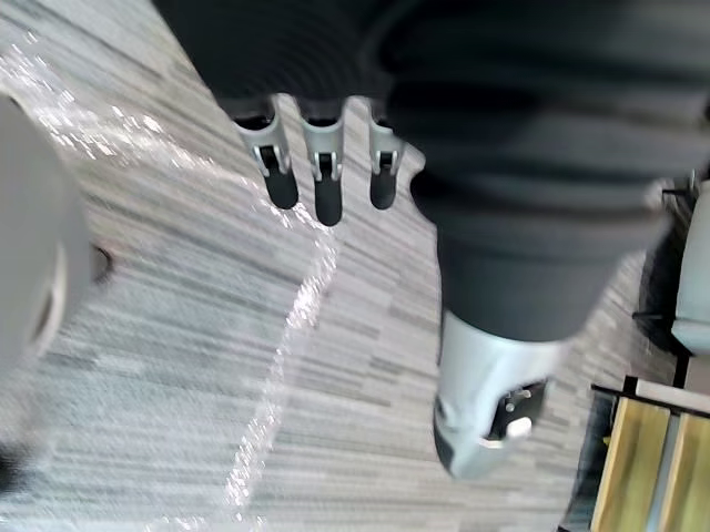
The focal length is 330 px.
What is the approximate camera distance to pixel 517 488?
971mm

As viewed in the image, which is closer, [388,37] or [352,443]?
[388,37]

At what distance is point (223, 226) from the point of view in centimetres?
51.5

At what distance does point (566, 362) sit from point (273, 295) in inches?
38.62

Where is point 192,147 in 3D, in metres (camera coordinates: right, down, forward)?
(-0.250, -0.183, 0.486)

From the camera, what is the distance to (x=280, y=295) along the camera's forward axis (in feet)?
1.885

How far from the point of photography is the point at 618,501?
3.602 feet

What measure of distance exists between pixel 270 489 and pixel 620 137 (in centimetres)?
69.8

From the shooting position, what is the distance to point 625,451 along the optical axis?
1109 millimetres

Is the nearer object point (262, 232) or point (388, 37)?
point (388, 37)

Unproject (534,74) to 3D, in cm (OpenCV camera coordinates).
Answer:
(2.2, -2.6, 4.4)

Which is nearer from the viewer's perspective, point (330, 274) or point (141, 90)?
point (141, 90)

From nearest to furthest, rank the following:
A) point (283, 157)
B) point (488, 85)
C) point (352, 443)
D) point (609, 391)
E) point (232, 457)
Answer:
point (488, 85)
point (283, 157)
point (232, 457)
point (352, 443)
point (609, 391)

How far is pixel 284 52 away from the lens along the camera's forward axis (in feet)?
0.235

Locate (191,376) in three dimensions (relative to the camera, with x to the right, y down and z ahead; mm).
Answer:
(-260, 152, 502)

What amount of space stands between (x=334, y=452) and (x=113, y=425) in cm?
37.7

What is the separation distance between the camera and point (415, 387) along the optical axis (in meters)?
0.760

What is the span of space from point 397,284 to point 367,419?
0.947 ft

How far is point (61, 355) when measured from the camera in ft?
1.371

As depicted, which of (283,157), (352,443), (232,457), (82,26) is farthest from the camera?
(352,443)

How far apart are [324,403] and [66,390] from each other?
1.258ft

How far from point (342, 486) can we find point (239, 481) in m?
0.217

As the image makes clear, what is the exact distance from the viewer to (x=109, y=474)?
1.471 ft
